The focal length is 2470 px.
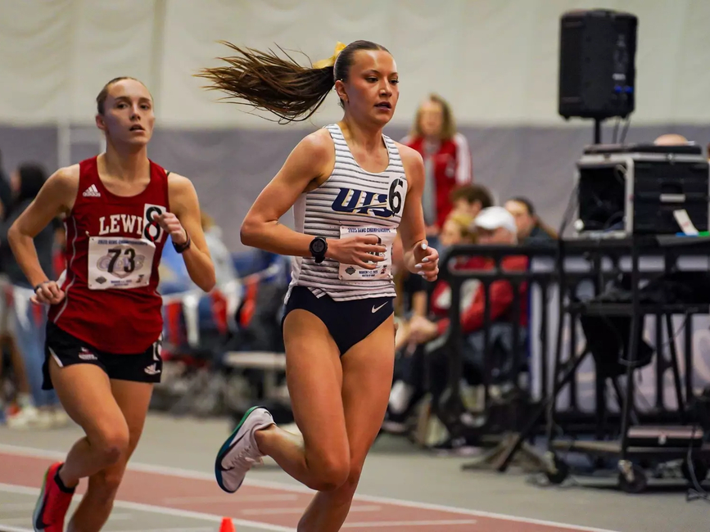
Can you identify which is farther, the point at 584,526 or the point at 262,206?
the point at 584,526

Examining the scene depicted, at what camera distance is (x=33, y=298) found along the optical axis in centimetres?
1012

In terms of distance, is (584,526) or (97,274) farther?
(584,526)

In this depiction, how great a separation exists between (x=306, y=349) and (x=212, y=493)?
606 centimetres

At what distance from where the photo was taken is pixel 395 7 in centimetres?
2738

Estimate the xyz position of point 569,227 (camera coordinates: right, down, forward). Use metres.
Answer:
(2.26, -0.40, 26.03)

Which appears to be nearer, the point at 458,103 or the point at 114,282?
the point at 114,282

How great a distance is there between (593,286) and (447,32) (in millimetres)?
9300

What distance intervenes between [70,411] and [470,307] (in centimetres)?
886

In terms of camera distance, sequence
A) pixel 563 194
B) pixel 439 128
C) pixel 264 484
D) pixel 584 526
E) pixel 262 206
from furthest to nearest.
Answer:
pixel 563 194 > pixel 439 128 > pixel 264 484 > pixel 584 526 > pixel 262 206

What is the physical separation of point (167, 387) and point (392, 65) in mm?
16028

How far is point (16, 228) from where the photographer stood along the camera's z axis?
34.5 ft

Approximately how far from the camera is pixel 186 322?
24.0 m

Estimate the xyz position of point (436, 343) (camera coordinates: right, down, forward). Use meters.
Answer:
(0.59, 0.56, 18.02)

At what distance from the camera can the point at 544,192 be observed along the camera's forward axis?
2587 cm

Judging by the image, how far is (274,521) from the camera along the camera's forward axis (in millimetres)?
12654

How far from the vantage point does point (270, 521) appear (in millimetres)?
12654

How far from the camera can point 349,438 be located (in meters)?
8.88

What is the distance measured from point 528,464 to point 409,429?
302 cm

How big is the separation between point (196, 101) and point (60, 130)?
1.79m

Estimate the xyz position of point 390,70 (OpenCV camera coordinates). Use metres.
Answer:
(0.13, -0.72, 9.12)

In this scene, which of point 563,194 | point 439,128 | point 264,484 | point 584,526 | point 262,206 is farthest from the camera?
point 563,194

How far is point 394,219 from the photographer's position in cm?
920
